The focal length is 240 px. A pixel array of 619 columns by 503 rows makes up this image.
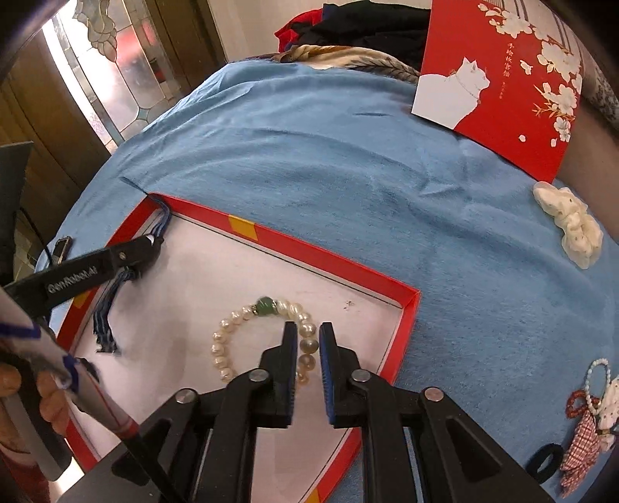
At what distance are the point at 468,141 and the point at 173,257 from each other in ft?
1.231

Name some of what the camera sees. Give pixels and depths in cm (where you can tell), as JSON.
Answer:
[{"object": "white ornament", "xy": [572, 225]}, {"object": "pearl bracelet", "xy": [228, 321]}, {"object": "plaid bow trinket", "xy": [584, 425]}, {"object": "black hair tie", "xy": [546, 460]}, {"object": "white cat", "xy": [458, 91], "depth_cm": 19.8}, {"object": "box floor", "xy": [258, 274], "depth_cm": 16.8}]

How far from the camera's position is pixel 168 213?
207 millimetres

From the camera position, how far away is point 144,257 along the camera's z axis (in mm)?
172

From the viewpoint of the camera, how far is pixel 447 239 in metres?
0.169

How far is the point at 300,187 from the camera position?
20.6cm

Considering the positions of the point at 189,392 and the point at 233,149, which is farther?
the point at 233,149

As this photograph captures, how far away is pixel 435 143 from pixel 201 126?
0.352 m

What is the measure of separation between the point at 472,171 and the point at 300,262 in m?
0.222

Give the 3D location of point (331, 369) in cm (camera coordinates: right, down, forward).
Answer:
(0.9, 3.7, 8.1)

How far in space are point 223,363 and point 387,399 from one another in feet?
0.360

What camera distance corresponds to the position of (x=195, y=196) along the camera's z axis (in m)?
0.224

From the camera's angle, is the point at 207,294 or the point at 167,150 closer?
the point at 207,294

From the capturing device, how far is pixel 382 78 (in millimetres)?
294

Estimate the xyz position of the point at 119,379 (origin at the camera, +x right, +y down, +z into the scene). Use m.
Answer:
(-0.155, 0.094, 0.135)

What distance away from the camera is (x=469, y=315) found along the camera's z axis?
0.139 m

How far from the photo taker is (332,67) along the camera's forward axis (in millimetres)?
334

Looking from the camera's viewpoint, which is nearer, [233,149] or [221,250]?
[221,250]
